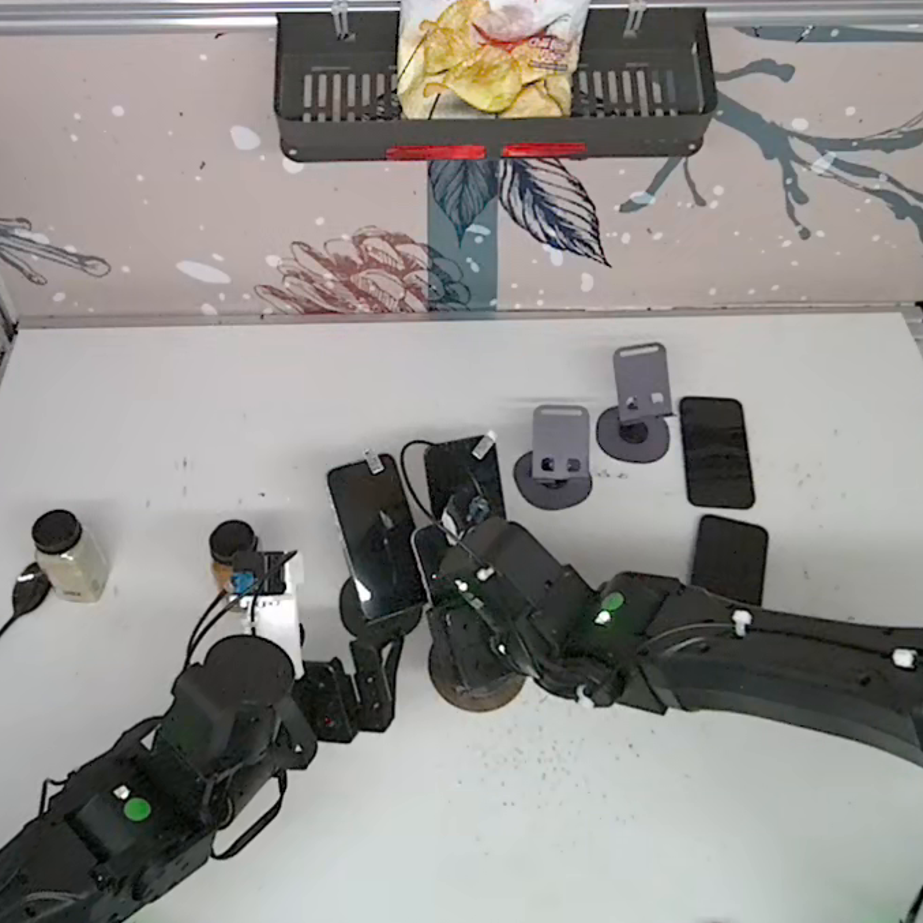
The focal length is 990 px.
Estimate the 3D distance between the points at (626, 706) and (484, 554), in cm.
13.3
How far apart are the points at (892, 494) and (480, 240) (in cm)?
54.2
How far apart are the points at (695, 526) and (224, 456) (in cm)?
51.7
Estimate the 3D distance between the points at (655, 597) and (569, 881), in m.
0.33
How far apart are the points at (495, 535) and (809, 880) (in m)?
0.44
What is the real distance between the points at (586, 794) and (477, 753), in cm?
10.0
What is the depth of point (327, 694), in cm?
70.3
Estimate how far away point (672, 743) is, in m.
0.90
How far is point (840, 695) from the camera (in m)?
0.52
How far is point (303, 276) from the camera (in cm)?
124.1
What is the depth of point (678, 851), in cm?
83.3
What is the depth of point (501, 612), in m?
0.68
